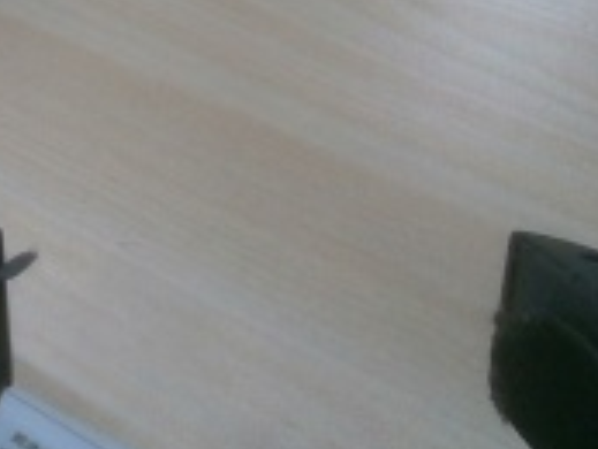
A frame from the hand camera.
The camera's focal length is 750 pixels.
> Give the depth of point <243, 177> relative to the camera.
18.3 cm
> Estimate the true distance between point <430, 67> and point <451, 340>.
8.0 cm
> Distance from point <395, 22> to point <22, 126>?
10.7 cm
> So how far away from us is point <451, 340> in this picture?
16.3 cm
> If you measured straight from point <295, 246> to point <243, 177> with a ruler, what would you get?
2.3 cm
> I'd like to know which is nearer the camera: point <295, 246> or point <395, 22>.
point <295, 246>
> What's the depth of point <22, 126> in this frame?
18.8 cm
> Camera distance of point <1, 181>?
17.8 cm
